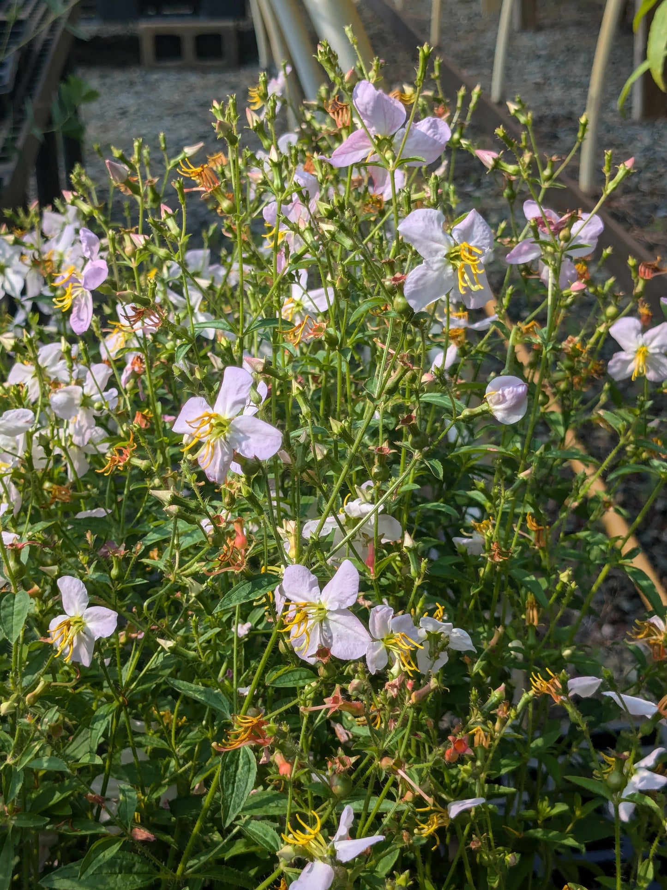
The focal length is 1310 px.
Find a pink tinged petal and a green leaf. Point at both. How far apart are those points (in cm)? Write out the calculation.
Pink tinged petal: pixel (423, 141), depth: about 53.8 cm
Green leaf: pixel (237, 781), depth: about 48.0 cm
Gap across the image: about 25.9 cm
Depth gap = 53.8 - 48.0 = 5.8 cm
Total distance = sqrt(gap across the image^2 + depth gap^2) = sqrt(25.9^2 + 5.8^2) = 26.5 cm
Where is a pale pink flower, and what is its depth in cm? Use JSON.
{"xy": [389, 124], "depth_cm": 52.8}
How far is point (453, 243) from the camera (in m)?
0.517
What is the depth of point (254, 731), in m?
0.467
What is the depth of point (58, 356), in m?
0.659
